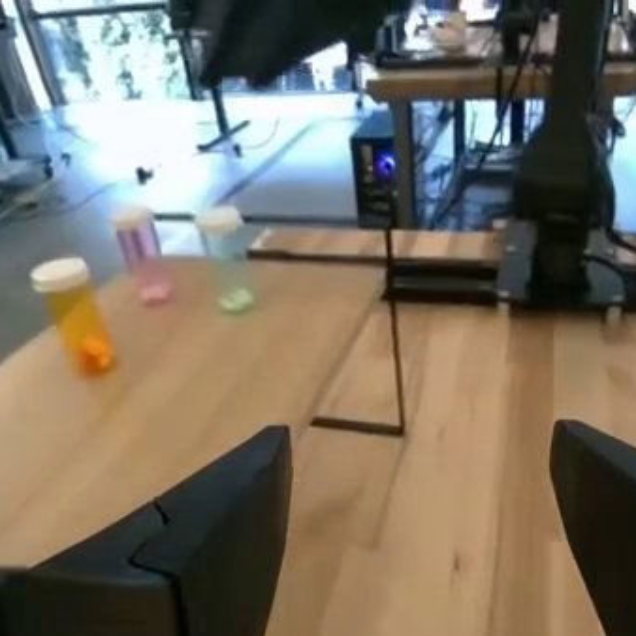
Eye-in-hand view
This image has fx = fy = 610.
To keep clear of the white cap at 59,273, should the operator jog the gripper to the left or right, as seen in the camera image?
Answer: Right
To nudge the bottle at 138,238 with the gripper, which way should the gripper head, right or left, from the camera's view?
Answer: Left
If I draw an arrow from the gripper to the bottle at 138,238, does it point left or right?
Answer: Left
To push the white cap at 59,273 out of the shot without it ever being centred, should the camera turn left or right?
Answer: Right
